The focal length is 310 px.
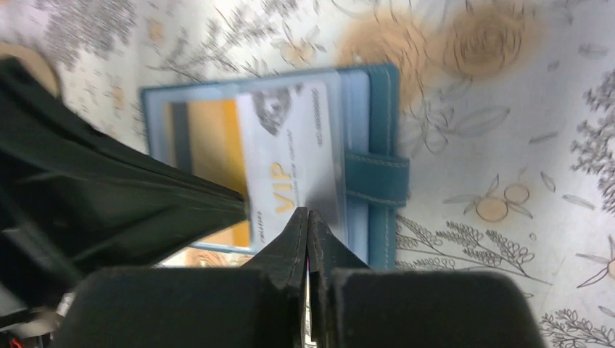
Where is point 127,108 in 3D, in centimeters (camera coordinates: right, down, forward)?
(-13.5, -5.1, 22.9)

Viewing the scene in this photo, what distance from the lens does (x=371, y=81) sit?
14.1 cm

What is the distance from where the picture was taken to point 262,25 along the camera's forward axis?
16.5cm

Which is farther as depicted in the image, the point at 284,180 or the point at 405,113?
the point at 284,180

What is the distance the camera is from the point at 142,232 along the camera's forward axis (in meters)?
0.153

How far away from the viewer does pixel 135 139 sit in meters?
0.230

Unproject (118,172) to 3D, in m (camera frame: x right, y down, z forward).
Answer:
(-0.082, -0.002, 0.133)

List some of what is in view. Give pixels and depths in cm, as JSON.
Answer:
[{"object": "white card", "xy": [289, 159], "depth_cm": 15.6}]

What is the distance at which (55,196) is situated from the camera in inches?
5.09

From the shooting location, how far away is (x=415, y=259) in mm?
147

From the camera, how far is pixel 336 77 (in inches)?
5.49

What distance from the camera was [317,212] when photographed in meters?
0.136

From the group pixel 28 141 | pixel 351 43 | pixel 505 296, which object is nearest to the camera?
pixel 505 296

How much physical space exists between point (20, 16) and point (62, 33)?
0.066m

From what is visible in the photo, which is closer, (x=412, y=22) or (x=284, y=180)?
(x=412, y=22)

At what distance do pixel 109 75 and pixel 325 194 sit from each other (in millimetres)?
196

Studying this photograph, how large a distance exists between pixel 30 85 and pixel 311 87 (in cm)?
11.6

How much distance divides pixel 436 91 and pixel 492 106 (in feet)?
0.072
